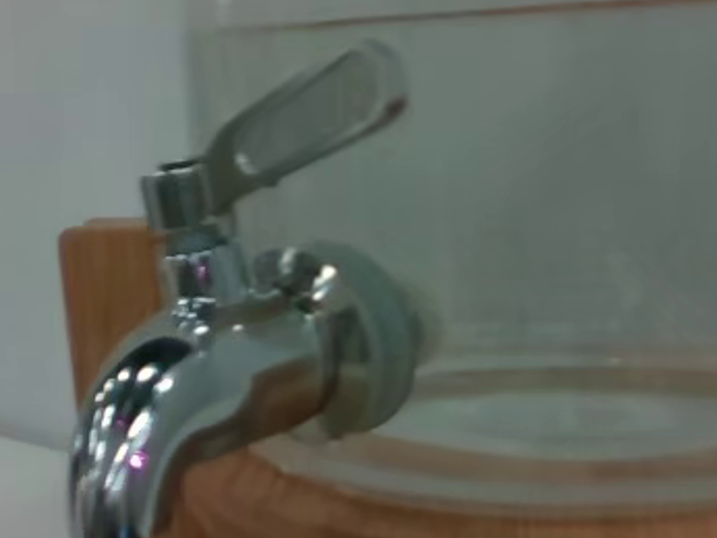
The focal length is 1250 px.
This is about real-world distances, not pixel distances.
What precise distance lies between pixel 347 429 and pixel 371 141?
4.7 centimetres

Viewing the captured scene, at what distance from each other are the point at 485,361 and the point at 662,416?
0.030m

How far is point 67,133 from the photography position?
532 mm

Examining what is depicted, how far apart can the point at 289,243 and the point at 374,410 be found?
0.031 metres

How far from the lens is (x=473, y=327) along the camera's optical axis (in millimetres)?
208

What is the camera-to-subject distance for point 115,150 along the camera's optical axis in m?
0.516

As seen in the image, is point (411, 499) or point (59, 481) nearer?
point (411, 499)

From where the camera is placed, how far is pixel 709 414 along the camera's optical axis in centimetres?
20.5

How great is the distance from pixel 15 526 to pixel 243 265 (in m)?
0.336

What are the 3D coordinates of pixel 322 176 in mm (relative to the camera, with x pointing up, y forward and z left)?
(15, 200, 6)

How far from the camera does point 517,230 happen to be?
201 millimetres

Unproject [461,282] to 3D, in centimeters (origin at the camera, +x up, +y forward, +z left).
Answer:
(-0.2, 20.5, -1.7)

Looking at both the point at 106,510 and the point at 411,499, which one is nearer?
the point at 106,510

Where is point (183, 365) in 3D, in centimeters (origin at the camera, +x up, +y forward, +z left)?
(-1.4, 18.5, 2.6)

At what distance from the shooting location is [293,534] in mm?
213

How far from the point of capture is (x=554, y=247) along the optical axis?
202 mm

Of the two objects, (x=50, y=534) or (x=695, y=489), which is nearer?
(x=695, y=489)

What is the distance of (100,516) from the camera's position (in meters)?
0.175

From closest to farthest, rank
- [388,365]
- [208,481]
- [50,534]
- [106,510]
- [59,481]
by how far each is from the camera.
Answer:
[106,510] → [388,365] → [208,481] → [50,534] → [59,481]

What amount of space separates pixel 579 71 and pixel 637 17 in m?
0.011

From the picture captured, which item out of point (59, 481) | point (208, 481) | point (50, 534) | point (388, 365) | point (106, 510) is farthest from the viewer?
point (59, 481)

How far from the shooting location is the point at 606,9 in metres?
0.190

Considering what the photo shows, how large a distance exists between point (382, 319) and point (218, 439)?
1.31 inches
